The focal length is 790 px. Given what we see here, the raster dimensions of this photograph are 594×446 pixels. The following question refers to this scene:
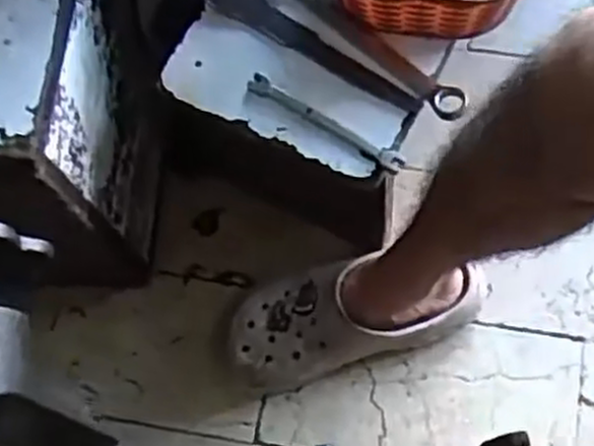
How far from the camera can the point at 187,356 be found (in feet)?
2.62

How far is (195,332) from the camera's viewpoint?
804 mm

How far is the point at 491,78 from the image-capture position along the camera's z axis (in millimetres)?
871

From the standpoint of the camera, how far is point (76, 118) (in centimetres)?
61.4

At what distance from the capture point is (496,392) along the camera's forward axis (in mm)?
750

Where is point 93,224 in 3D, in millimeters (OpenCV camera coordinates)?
(-164, 1, 659)

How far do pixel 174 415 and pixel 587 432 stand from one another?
392 millimetres

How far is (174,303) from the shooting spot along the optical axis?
81.1 cm

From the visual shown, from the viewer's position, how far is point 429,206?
0.56 meters

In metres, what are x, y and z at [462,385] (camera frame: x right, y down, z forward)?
(0.160, 0.156, 0.755)

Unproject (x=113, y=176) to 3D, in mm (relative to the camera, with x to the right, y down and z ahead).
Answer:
(-158, -41, 701)

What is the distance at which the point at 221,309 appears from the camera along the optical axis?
0.81 metres

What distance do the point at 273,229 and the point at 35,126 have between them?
0.32 meters

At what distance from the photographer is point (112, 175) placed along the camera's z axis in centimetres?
69.7

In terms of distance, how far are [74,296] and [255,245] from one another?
188 mm

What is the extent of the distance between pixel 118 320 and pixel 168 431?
121 mm

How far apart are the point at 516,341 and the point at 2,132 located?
49.7cm
